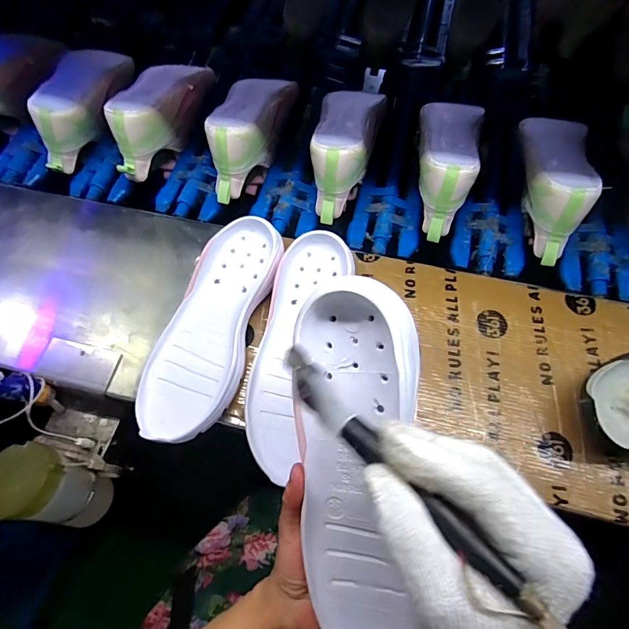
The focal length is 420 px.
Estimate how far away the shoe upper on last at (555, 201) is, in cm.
53.0
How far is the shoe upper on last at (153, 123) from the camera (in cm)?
60.5
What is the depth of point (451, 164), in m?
0.510
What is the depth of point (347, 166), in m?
0.525
